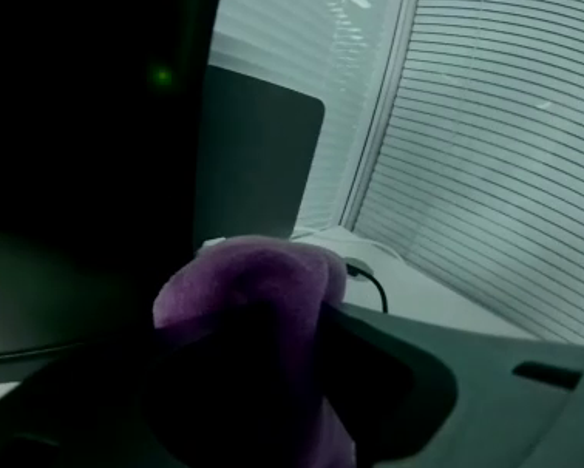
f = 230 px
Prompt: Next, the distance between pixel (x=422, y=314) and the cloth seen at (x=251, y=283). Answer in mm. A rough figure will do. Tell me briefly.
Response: About 347 millimeters apart.

